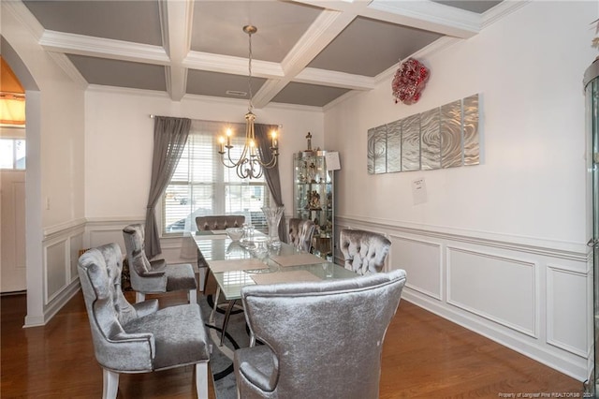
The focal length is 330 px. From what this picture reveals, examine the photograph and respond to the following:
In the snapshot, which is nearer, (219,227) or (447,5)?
(447,5)

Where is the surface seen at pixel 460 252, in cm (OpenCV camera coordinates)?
(156, 51, 317)

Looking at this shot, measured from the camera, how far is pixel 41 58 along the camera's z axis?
322 cm

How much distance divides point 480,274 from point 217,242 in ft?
8.20

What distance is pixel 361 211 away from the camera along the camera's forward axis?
4.82 metres

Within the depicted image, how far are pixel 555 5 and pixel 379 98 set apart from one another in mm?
2137

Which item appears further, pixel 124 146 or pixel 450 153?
pixel 124 146

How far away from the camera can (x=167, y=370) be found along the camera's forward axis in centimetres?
238

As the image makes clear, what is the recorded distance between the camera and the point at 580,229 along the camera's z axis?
220 cm

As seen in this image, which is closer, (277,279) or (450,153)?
(277,279)

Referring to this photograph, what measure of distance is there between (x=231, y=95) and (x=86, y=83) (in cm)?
196

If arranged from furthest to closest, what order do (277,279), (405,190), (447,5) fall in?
(405,190)
(447,5)
(277,279)

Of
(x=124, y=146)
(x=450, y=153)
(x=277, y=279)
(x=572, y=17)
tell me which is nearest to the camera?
(x=277, y=279)

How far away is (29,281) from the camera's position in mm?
3141

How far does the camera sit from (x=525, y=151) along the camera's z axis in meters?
2.57

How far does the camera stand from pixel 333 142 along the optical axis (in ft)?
18.4

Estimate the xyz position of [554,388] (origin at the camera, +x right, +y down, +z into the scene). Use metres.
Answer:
(1.66, 1.23, 2.13)

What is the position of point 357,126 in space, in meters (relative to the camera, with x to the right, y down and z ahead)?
(0.88, -1.09, 4.88)

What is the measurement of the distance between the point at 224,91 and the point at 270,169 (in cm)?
141

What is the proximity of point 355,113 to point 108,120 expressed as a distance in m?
3.63

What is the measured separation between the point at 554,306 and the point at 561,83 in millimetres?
1605

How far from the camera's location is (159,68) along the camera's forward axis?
402 centimetres

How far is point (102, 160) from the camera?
471cm
